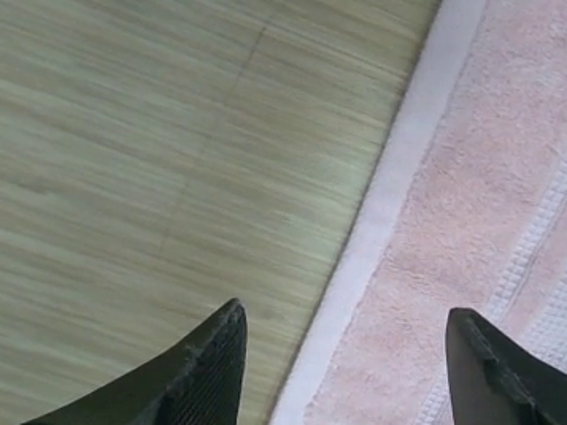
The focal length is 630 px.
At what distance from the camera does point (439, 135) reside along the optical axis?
220 mm

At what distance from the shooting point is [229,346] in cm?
12.7

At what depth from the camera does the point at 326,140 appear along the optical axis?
8.94 inches

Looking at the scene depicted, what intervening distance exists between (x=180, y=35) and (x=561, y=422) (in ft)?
0.598

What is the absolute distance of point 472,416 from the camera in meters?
0.114

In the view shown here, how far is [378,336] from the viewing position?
0.862 feet

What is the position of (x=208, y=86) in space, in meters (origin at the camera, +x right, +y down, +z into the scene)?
(-0.025, -0.044, 0.224)

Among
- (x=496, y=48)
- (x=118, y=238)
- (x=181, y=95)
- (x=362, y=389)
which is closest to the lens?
(x=496, y=48)

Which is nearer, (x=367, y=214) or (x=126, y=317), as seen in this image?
(x=367, y=214)

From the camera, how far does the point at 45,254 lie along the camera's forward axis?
264 mm

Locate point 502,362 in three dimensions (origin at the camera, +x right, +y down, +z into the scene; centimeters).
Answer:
(3.6, 2.5, 9.9)

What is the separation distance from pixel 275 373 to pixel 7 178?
134 mm

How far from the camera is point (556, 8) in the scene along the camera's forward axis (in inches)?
7.73

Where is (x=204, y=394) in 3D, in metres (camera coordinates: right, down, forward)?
(-0.013, 0.030, 0.105)

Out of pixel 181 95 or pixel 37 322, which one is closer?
pixel 181 95

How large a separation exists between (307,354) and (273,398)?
3.1 cm

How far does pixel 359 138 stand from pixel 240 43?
0.172 ft

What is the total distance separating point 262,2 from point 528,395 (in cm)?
16.3

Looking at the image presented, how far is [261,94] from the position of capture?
223 millimetres

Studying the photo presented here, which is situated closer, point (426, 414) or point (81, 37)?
point (81, 37)

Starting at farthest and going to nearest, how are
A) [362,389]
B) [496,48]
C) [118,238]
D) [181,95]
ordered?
1. [362,389]
2. [118,238]
3. [181,95]
4. [496,48]

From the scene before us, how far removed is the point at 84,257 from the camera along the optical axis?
262 millimetres

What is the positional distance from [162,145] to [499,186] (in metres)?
0.125
